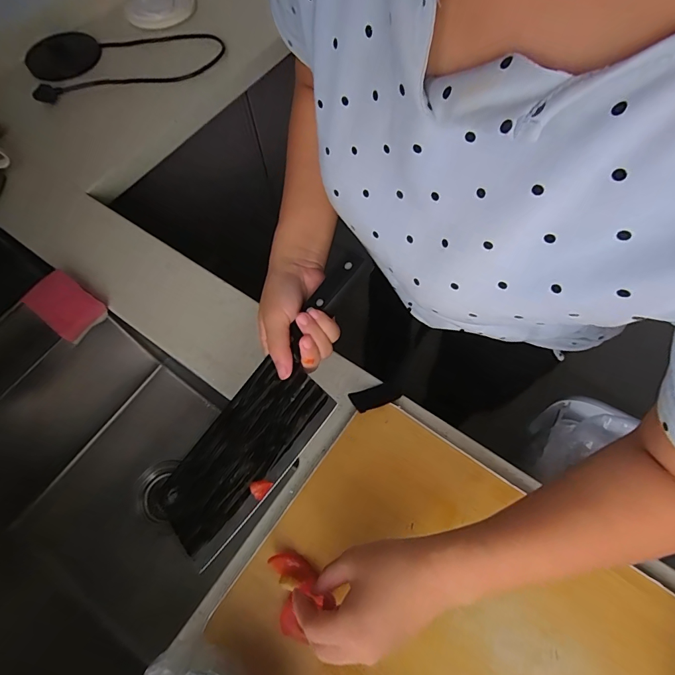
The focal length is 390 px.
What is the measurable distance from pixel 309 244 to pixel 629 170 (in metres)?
0.262

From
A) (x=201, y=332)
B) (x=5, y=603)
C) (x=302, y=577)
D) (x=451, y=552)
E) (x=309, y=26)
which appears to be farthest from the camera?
(x=5, y=603)

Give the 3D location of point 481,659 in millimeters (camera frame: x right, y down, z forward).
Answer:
(127, 286, 347)

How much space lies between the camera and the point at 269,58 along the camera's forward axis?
79.1 centimetres

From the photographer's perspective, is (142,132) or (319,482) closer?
(319,482)

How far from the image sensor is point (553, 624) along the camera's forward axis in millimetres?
355

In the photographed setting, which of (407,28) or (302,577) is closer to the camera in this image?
(407,28)

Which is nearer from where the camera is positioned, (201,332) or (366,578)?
(366,578)

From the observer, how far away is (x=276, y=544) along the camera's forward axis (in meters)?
0.397

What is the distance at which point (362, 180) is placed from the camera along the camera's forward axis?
260mm

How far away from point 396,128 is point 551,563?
0.974 feet

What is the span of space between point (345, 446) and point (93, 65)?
89.2 centimetres

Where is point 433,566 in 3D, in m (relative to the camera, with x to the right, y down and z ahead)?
(0.068, 0.163, 0.278)

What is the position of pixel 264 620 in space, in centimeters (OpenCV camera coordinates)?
(-7.0, 27.1, 37.5)

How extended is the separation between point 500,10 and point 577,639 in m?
0.467

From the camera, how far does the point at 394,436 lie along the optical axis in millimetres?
434

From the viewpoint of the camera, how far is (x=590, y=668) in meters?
0.339

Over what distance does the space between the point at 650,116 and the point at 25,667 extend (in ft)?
2.899

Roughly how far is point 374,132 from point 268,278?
173 mm

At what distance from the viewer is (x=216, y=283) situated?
544 mm

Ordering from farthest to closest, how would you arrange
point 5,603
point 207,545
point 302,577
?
point 5,603 → point 302,577 → point 207,545

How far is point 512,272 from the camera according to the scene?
21.2cm

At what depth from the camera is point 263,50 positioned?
0.788 m
